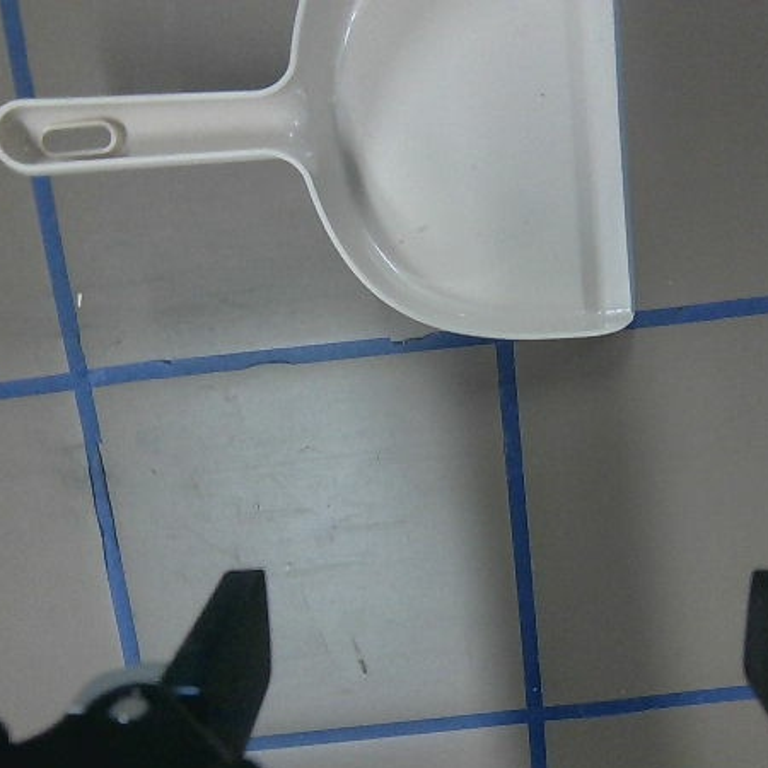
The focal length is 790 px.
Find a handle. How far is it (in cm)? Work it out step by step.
Location: (79, 135)
Endpoints: (146, 96), (150, 166)
Apparent size = √((150 − 146)² + (166 − 96)²) = 70 px
Physical size ≈ 3.1 cm
Depth = focal length × physical size / apparent size = 790 × 3.1 / 70 = 35.0 cm
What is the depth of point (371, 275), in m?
0.398
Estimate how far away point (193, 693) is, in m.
0.099
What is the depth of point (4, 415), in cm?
44.4
